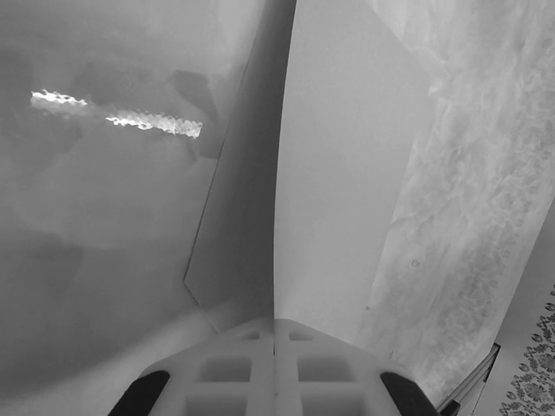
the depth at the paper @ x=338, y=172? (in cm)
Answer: Estimated at 12.3 centimeters.
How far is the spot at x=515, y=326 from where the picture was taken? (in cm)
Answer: Close to 59.4 centimeters.
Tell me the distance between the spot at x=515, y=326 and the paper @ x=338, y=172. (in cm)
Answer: Just about 65.8 centimeters.
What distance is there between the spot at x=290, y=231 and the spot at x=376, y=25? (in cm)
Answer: The distance is about 7.6 centimeters.
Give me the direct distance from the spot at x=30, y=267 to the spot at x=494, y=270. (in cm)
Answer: Estimated: 43.3 centimeters.
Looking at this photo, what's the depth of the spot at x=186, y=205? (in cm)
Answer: Approximately 9.0 centimeters.
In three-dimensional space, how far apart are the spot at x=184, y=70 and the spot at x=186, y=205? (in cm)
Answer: Somewhere around 3.3 centimeters.
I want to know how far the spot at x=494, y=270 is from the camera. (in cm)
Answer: 37.8 centimeters or so.
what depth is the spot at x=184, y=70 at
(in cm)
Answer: Depth: 7.8 centimeters.
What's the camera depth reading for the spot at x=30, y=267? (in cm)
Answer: Around 7.0 centimeters.
